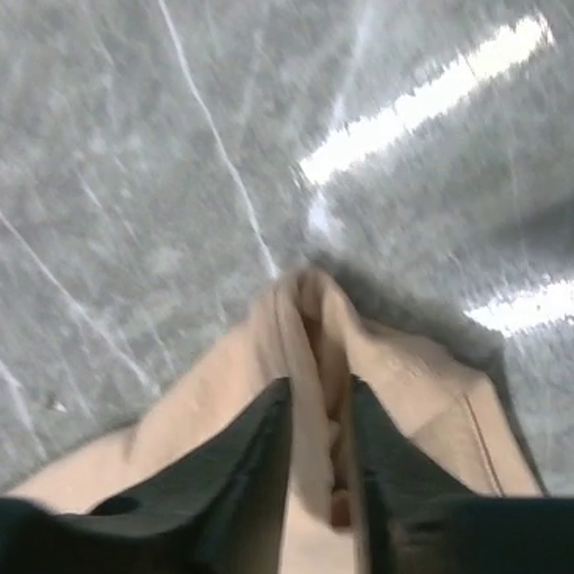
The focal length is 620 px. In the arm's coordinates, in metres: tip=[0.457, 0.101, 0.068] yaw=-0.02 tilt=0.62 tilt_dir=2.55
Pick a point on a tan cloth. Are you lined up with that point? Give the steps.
Tan cloth: pixel (302, 333)
Spot straight below the gripper: (415, 302)
Gap right in the image ≈ -0.035 m
Gap up in the image ≈ -0.018 m
Image right, in the arm's axes = (cos(yaw), sin(yaw)) = (cos(-0.02), sin(-0.02)) = (1.000, -0.020)
Image up, in the arm's axes = (-sin(yaw), cos(yaw)) = (0.020, 1.000)
Move = gap right × image right + gap up × image up = -0.035 × (1.000, -0.020) + (-0.018) × (0.020, 1.000) = (-0.035, -0.017) m
Goal = tip + move = (0.457, 0.101) + (-0.035, -0.017) = (0.422, 0.084) m
Length of the move = √((-0.035)² + (-0.017)²) = 0.039 m
Lined up (within 0.02 m)? 0.039 ≥ 0.02, so no
